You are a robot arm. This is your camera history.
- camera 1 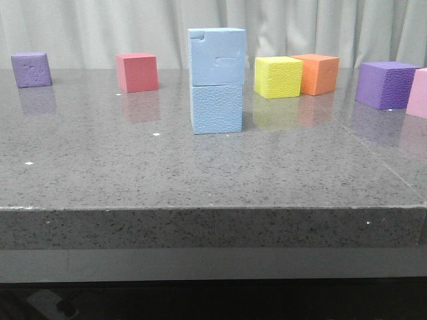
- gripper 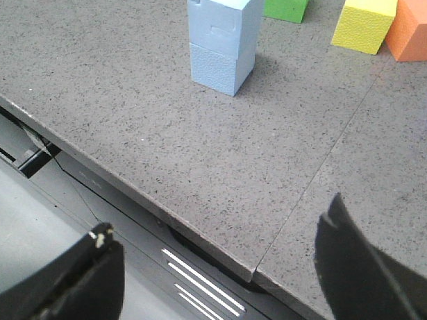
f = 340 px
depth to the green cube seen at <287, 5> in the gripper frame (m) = 0.477
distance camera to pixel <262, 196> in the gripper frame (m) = 0.346
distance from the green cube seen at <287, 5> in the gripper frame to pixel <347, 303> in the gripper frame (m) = 0.465
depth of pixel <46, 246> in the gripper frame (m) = 1.144
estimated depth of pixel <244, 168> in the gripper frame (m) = 0.363
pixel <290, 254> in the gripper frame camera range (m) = 0.314
